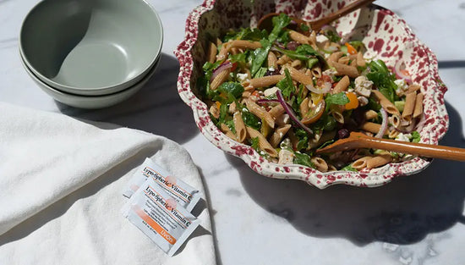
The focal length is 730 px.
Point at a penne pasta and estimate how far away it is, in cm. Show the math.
Location: (262, 81)
Edges: (242, 85), (283, 77)
Span in the image = √((283 − 242)² + (85 − 77)²) = 42 px
Actual span ≈ 4.6 cm
Depth = focal length × actual span / span in the image = 730 × 4.6 / 42 = 80.0 cm
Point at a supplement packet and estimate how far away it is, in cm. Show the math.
Location: (160, 217)
Edges: (134, 193), (185, 240)
Span in the image = √((185 − 134)² + (240 − 193)²) = 69 px
Actual span ≈ 7.2 cm
Depth = focal length × actual span / span in the image = 730 × 7.2 / 69 = 76.2 cm
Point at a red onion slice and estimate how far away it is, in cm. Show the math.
Location: (292, 113)
Edges: (276, 91), (310, 134)
Span in the image = √((310 − 276)² + (134 − 91)²) = 55 px
Actual span ≈ 5.7 cm
Depth = focal length × actual span / span in the image = 730 × 5.7 / 55 = 75.7 cm
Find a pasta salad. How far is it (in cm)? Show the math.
Location: (307, 95)
Edges: (204, 71), (417, 120)
Span in the image = √((417 − 204)² + (120 − 71)²) = 219 px
Actual span ≈ 23.8 cm
Depth = focal length × actual span / span in the image = 730 × 23.8 / 219 = 79.3 cm
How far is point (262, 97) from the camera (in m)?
0.782
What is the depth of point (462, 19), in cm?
97.6
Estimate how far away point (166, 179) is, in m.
0.784
